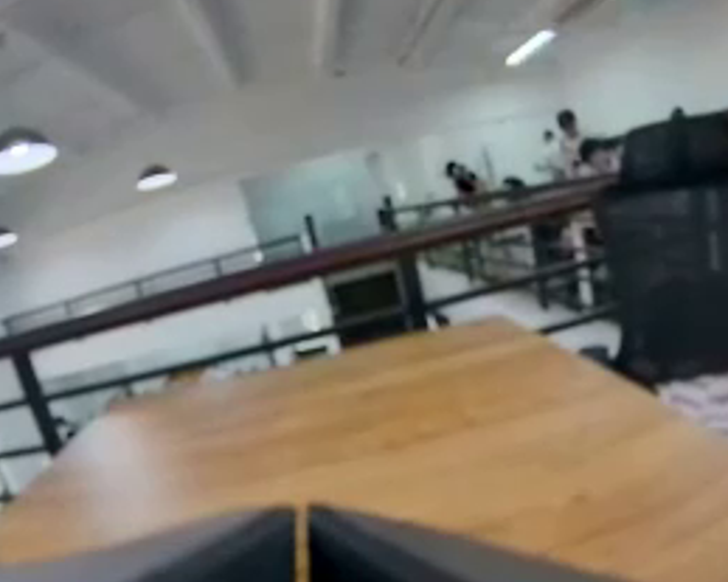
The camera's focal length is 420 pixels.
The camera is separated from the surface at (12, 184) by 490 cm.
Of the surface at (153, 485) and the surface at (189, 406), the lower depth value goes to the surface at (153, 485).
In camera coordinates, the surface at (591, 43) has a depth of 494 cm.
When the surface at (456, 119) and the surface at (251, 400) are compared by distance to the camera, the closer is the surface at (251, 400).
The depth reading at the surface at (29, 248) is 512 cm.
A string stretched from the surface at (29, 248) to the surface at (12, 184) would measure 102 cm.
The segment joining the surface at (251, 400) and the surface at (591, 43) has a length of 633 cm.
